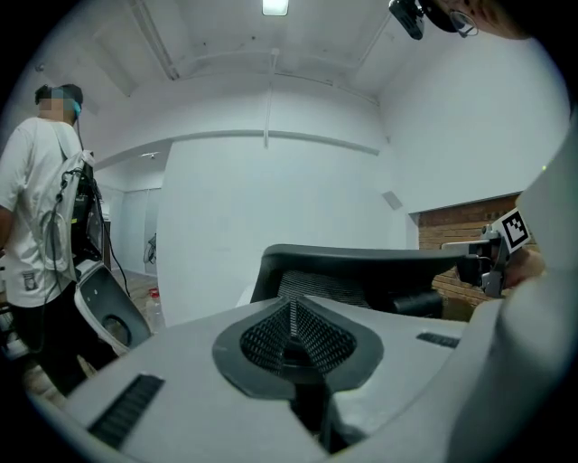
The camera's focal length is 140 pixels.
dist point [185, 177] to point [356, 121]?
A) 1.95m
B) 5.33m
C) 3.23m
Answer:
A)
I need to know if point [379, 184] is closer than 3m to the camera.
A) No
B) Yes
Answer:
B)
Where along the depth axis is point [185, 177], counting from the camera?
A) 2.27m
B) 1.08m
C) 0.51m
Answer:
B)
